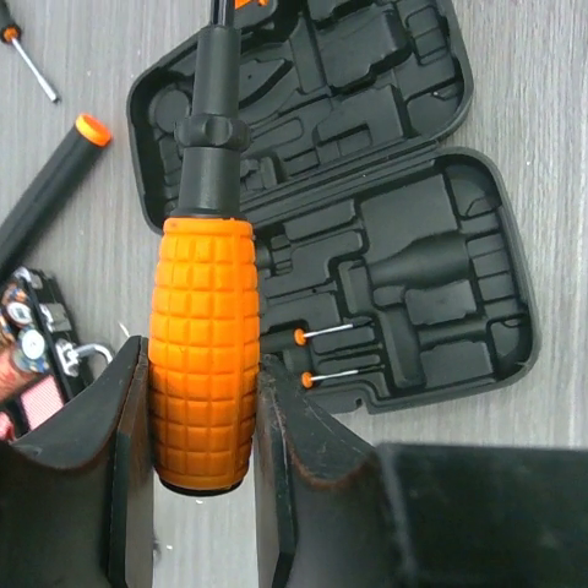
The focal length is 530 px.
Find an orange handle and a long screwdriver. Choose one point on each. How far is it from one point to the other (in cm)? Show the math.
Orange handle: at (203, 327), depth ~ 11.3 cm
Long screwdriver: at (5, 33), depth ~ 55.7 cm
Difference across the image ~ 36.2 cm
Depth difference = 55.7 - 11.3 = 44.4 cm
Distance = sqrt(difference across the image**2 + depth difference**2) = sqrt(36.2**2 + 44.4**2) = 57.3 cm
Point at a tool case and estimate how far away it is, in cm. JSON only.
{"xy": [377, 211], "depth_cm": 34.8}
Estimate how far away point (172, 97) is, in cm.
43.6
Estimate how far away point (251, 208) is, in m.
0.382
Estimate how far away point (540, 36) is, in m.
0.313
